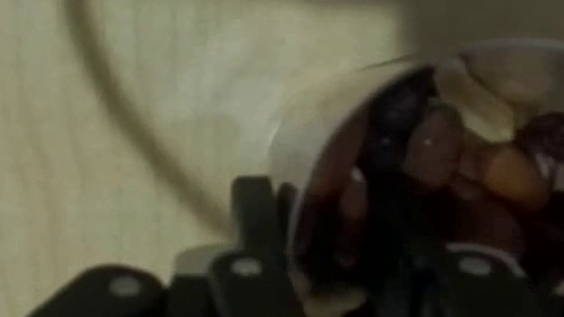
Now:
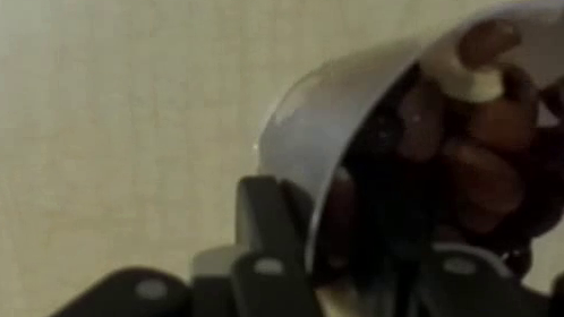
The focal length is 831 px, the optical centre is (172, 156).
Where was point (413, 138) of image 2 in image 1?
moved
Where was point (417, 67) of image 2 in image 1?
moved
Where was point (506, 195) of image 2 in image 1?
moved
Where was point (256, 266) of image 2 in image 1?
on the gripper
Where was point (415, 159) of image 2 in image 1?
moved
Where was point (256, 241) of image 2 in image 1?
on the gripper
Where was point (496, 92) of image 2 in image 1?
moved
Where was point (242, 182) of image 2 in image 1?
on the gripper
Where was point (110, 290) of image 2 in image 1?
on the gripper
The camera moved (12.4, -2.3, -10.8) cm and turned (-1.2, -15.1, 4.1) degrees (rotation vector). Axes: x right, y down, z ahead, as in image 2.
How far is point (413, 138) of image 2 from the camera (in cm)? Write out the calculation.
In image 1: it moved, so can't triangulate
Depth ≈ 17.3 cm
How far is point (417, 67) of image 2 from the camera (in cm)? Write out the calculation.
In image 1: it moved, so can't triangulate
Depth ≈ 17.5 cm
